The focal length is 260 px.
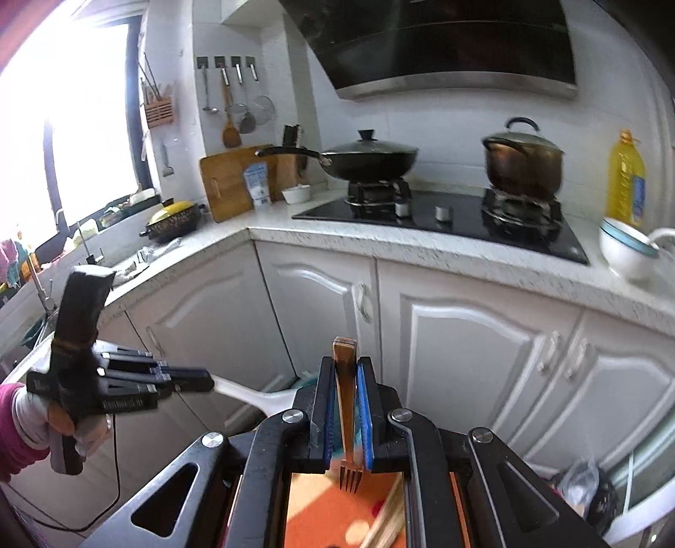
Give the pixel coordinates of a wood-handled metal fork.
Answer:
[347,422]

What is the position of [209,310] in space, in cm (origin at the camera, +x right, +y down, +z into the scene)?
(-40.2, 3.6, 72.9)

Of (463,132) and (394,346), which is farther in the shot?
(463,132)

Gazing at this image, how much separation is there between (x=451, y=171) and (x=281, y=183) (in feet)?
2.278

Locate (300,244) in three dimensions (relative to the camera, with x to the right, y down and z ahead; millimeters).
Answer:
(-99, -136, 636)

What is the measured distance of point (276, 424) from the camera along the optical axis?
0.078 metres

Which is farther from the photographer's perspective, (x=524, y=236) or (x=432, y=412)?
(x=432, y=412)

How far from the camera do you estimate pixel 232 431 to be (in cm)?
89.3

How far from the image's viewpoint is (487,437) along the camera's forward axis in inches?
2.45

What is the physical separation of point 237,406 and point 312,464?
0.992 metres

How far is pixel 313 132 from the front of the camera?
1.021m

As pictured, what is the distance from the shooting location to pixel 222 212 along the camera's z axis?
0.916 meters

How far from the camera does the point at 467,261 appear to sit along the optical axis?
1.310ft

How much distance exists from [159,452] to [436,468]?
1007mm

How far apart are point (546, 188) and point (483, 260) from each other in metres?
0.306

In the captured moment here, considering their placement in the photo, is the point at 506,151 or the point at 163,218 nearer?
the point at 506,151

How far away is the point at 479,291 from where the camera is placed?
17.01 inches

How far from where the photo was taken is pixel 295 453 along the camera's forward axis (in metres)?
0.071
